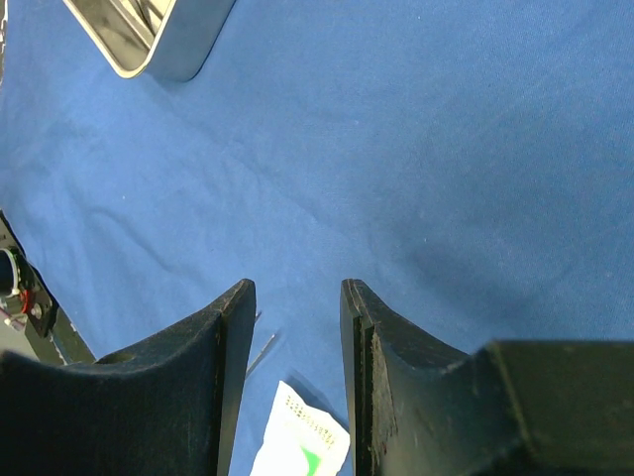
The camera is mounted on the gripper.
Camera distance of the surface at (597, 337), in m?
The depth is 0.16 meters.
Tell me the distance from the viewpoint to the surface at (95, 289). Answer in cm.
About 39 centimeters.
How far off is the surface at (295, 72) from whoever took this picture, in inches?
Around 9 inches.
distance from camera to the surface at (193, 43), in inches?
I'd estimate 10 inches.
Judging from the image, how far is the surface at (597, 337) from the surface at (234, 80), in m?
~0.26 meters
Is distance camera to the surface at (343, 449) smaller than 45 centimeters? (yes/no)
yes
